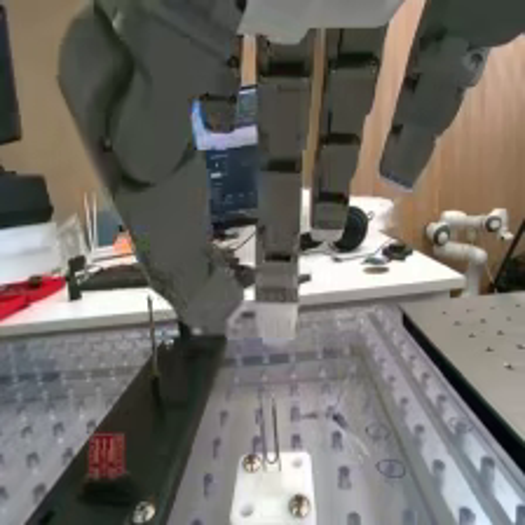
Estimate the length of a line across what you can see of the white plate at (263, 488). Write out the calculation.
Physical span ≈ 3.8 cm
Opposite edges: (235, 488), (312, 488)
Apparent span = 312 - 235 = 77 px
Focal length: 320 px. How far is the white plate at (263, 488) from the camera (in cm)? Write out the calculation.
Depth = focal length × physical span / apparent span = 320 × 3.8 / 77 = 15.8 cm
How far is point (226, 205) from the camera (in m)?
1.00
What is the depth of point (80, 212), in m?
2.88
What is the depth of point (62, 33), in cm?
268.7
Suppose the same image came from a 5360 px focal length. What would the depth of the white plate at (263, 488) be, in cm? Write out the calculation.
Depth = focal length × physical span / apparent span = 5360 × 3.8 / 77 = 264.5 cm
